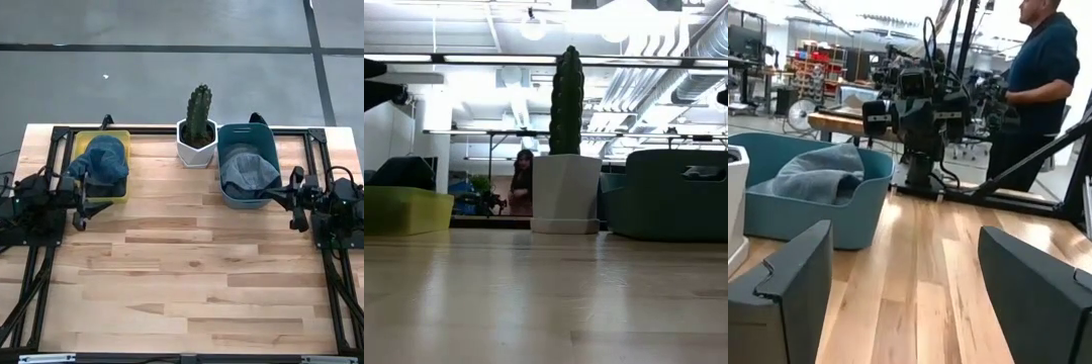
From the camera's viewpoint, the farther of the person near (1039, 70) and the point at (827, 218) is the person near (1039, 70).
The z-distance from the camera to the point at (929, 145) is 72.7 centimetres.
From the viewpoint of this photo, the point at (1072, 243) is 66.5 centimetres away.
